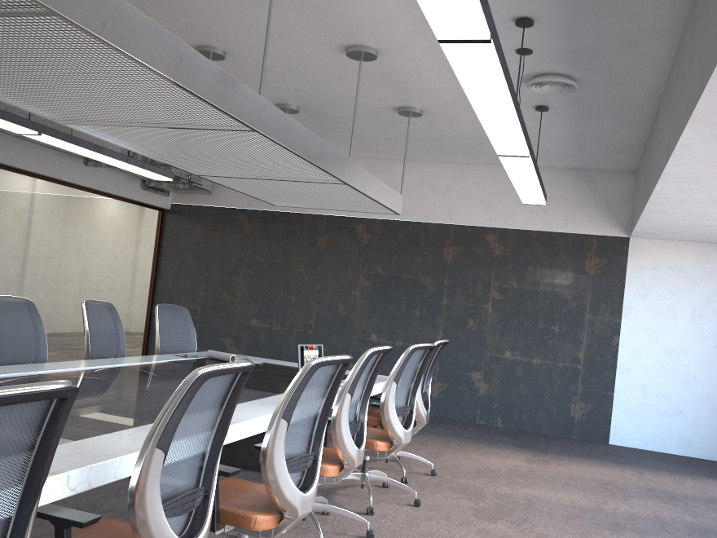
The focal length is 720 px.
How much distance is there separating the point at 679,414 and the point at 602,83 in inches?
182

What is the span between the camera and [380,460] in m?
6.44

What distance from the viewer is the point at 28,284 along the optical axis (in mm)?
8441

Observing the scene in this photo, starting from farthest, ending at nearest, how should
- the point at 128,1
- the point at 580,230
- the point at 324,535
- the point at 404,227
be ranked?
1. the point at 404,227
2. the point at 580,230
3. the point at 128,1
4. the point at 324,535

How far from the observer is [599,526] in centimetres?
510

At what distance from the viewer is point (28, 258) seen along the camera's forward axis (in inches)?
331

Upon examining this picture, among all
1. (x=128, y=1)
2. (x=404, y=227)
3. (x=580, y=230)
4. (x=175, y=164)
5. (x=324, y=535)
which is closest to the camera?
(x=324, y=535)

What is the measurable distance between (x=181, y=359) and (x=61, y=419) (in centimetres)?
446

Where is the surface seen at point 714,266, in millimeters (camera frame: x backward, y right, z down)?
(-8584, 4230, -33)

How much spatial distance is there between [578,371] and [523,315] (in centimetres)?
96

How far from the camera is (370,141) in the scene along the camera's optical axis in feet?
29.1

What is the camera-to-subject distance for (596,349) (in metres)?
8.92

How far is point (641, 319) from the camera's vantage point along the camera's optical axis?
8782mm

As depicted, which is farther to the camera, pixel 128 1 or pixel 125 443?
pixel 128 1

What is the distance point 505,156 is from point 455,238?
4.84m

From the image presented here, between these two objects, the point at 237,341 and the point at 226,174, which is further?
the point at 237,341

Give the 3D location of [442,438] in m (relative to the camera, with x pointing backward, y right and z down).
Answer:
(-7.93, 0.93, 1.86)

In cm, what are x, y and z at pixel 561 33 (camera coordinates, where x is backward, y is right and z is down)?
(-491, 137, -159)

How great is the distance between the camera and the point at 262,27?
541 cm

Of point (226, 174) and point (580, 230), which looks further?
point (580, 230)

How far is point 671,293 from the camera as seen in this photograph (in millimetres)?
8705

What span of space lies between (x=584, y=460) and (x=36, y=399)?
7.00 meters

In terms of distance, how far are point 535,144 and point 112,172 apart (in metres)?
5.41
